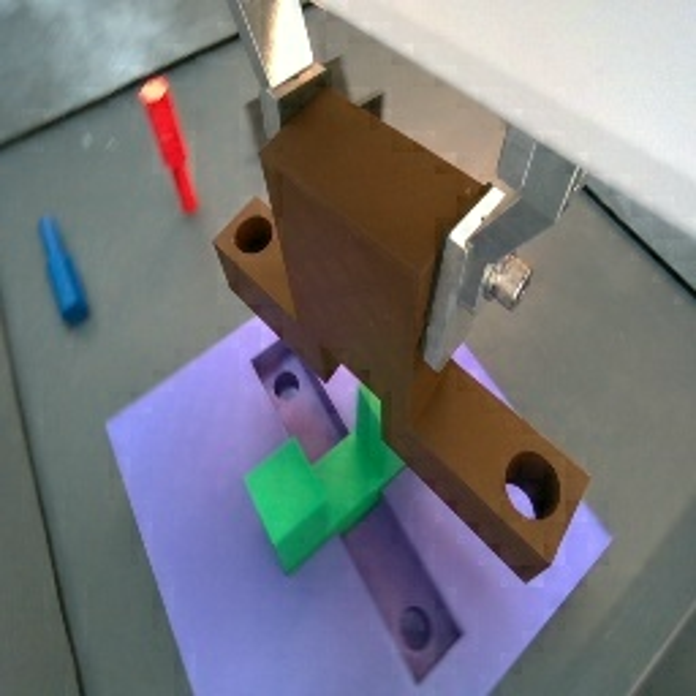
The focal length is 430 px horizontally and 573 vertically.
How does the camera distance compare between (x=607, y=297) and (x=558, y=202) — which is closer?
(x=558, y=202)

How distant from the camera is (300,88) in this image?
15.1 centimetres

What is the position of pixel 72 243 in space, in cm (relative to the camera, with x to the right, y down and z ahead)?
(-26.6, -8.0, 42.0)

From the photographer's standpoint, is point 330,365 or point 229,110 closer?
point 330,365

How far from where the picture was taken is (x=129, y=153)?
0.472 metres

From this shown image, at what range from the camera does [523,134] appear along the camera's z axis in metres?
0.093

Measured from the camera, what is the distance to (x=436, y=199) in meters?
0.129

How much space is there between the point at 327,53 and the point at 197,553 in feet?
1.589

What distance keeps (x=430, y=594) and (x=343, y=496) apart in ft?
0.235

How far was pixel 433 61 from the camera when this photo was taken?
0.074m

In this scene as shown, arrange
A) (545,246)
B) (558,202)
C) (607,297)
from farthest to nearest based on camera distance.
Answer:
(545,246) > (607,297) > (558,202)

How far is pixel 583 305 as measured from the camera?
0.385 meters

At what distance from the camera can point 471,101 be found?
505 millimetres

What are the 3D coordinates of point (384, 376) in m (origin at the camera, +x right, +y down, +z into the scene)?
(0.018, 0.008, 0.171)

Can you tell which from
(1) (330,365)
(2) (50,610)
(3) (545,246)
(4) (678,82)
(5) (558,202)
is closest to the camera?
(4) (678,82)

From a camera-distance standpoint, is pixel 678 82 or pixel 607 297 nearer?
pixel 678 82

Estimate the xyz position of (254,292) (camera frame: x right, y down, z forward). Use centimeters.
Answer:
(-4.7, -2.4, 23.3)

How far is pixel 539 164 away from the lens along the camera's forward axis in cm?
9.3

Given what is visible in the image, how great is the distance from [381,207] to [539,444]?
0.106 meters

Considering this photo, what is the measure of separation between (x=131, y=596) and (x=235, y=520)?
9.9cm

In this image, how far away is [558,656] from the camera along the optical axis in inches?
10.79

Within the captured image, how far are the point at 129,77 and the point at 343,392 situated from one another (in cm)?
43.6

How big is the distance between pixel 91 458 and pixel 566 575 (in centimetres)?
33.9
